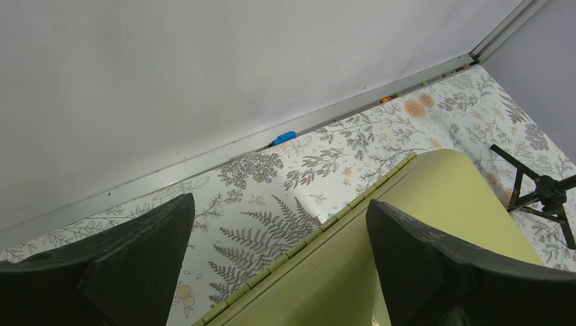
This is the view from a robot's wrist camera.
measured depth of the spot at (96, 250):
8cm
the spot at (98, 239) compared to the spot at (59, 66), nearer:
the spot at (98, 239)
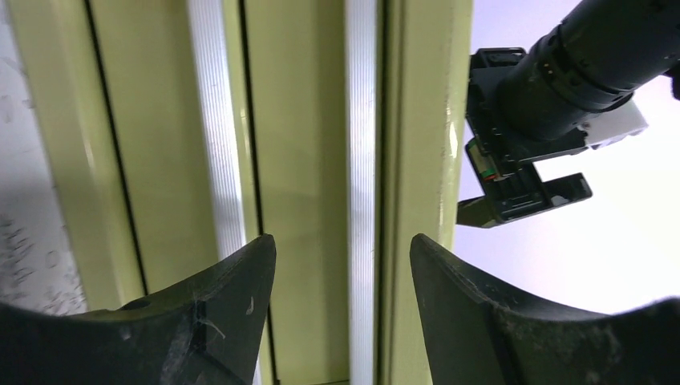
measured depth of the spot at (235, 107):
15cm
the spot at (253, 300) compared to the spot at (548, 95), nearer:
the spot at (253, 300)
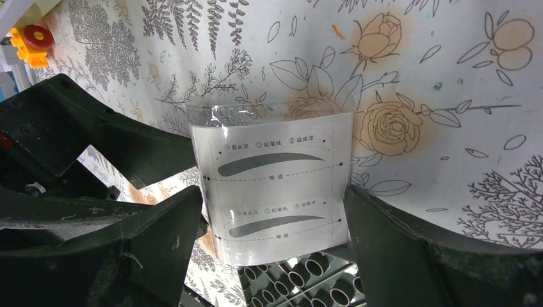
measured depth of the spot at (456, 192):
12cm
